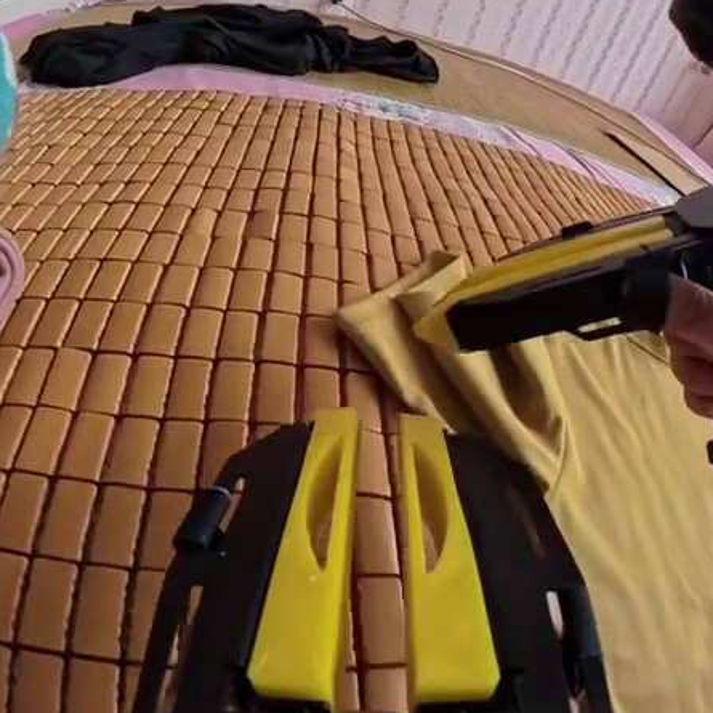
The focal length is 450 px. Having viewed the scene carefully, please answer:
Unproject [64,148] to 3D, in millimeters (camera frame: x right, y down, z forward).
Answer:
(-314, -231, 409)

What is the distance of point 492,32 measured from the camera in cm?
137.6

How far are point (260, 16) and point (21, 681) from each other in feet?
3.207

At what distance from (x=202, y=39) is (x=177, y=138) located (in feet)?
1.137

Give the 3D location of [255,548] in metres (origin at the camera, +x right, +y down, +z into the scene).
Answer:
(-0.019, 0.035, 0.078)

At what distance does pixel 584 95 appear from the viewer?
1391 millimetres

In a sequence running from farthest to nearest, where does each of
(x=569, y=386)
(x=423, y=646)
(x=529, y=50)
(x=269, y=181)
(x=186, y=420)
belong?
(x=529, y=50) → (x=269, y=181) → (x=569, y=386) → (x=186, y=420) → (x=423, y=646)

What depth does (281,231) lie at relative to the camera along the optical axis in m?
0.357

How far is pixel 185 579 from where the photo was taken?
72mm

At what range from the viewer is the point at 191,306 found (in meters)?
0.285

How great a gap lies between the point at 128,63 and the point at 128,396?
0.637 meters

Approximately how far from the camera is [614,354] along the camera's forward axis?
0.355m

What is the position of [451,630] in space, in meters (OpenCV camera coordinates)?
(0.015, 0.044, 0.063)

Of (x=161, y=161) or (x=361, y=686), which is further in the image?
(x=161, y=161)

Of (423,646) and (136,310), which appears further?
(136,310)

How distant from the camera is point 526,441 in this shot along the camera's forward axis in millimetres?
261

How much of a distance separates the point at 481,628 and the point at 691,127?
2.382 metres

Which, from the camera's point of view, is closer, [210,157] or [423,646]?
[423,646]

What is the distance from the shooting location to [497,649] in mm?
59

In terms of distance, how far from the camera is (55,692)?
5.03 inches

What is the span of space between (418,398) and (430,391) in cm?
1.3

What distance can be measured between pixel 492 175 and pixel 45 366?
54.1cm

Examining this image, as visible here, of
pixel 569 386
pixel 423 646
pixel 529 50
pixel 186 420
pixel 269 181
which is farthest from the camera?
pixel 529 50
